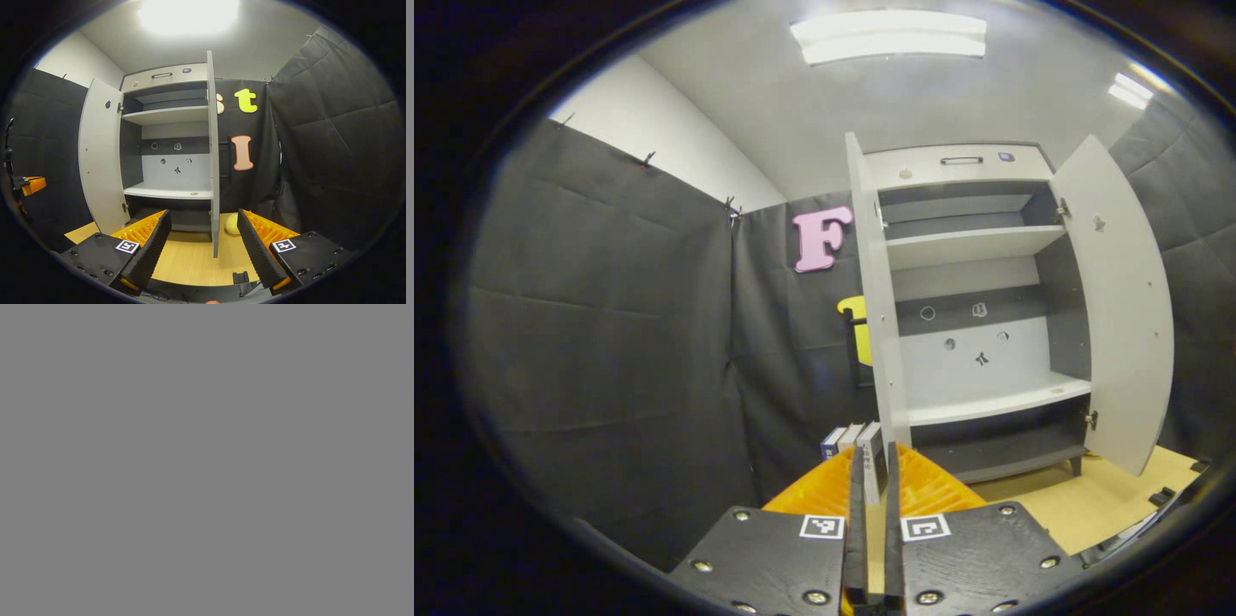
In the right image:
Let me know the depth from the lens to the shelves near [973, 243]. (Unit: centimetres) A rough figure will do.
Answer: 62 centimetres
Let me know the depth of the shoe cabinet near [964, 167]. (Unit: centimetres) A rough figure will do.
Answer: 56 centimetres
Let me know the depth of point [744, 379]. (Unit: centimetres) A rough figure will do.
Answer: 118 centimetres
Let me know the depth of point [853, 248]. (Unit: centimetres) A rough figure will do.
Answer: 115 centimetres
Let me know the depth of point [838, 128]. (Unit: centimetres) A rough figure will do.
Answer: 188 centimetres
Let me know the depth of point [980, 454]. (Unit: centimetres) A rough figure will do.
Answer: 58 centimetres
